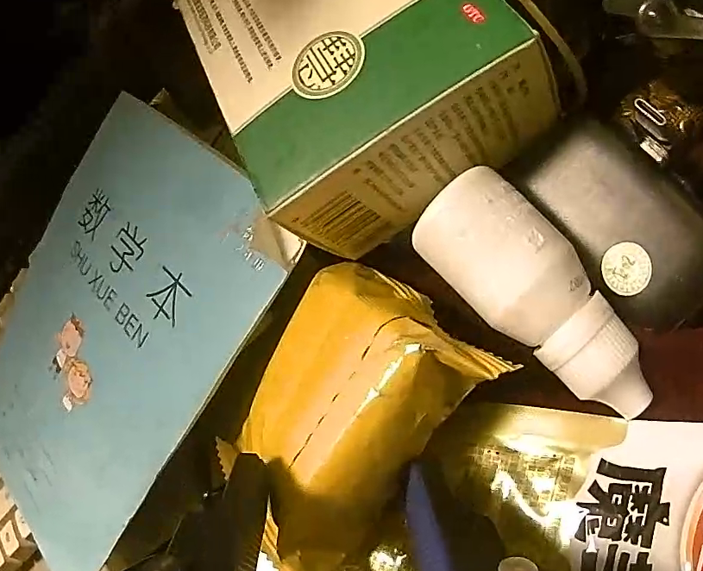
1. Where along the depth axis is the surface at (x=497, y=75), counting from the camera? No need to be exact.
Roughly 0.10 meters from the viewpoint.
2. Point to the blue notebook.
(x=131, y=334)
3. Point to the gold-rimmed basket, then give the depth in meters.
This photo doesn't show any gold-rimmed basket.
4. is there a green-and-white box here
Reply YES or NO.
YES
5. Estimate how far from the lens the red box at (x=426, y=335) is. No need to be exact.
I don't see the red box anywhere in the frame.
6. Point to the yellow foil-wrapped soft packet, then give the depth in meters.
(x=354, y=384), 0.11 meters
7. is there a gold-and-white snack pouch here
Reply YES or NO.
YES
